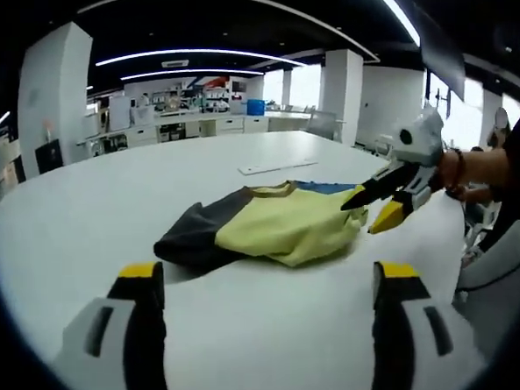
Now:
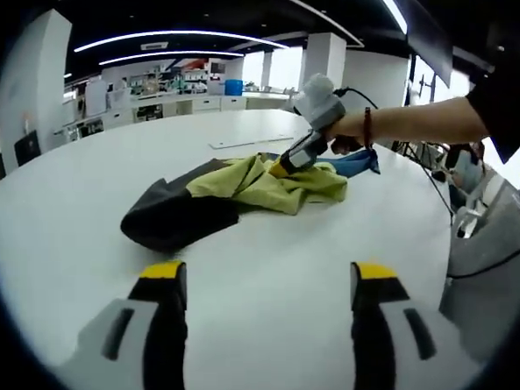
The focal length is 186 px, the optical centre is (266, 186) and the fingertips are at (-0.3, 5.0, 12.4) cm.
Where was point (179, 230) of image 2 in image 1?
[213, 256]
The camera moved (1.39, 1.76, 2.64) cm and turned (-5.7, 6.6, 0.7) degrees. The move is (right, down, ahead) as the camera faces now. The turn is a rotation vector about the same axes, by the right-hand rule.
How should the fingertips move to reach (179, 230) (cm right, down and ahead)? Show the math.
In image 1: (213, 256)
Lens distortion: too large to triangulate
Depth by eye ≈ 20.3 cm
Right of the camera ≈ -10.5 cm
Down from the camera ≈ 5.3 cm
From the fingertips = (right, down, depth) − fingertips = (-10.5, 5.3, 20.3) − (-0.3, 5.0, 12.4) = (-10.2, 0.3, 7.9) cm
Is that point where the fingertips would close? no
